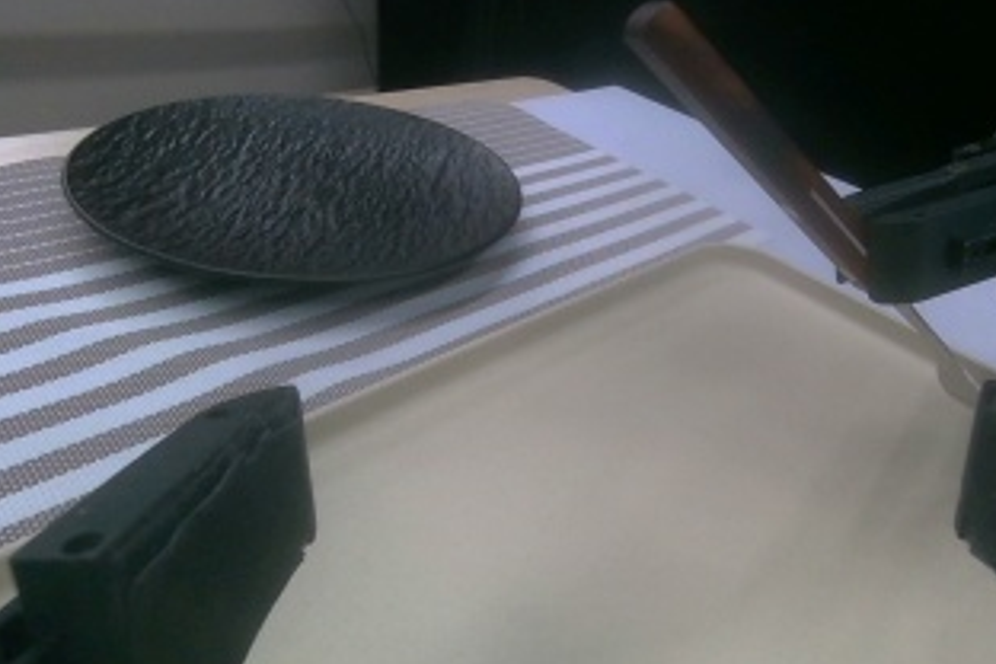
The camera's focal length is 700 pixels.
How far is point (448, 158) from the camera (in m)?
0.401
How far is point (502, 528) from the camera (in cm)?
21.7
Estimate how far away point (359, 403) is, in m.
0.236
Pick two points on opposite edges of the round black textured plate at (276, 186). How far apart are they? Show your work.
Actual size ≈ 20.2 cm
Opposite edges: (65, 177), (517, 199)
Size in pixels = √((517 − 65)² + (199 − 177)²) = 453 px
